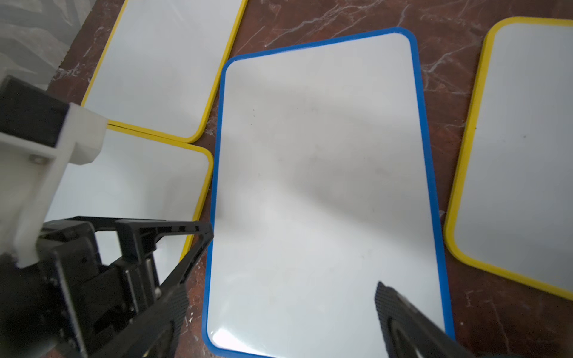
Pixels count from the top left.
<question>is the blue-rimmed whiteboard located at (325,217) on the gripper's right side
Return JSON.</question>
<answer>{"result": true}</answer>
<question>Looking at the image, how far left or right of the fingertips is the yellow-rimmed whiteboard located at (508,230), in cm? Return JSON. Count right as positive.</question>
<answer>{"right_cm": 17.9}</answer>
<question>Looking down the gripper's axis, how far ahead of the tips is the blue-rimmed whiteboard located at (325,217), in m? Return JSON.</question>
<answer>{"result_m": 0.094}</answer>
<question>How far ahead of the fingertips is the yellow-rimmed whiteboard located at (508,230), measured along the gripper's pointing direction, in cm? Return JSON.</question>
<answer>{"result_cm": 6.4}</answer>
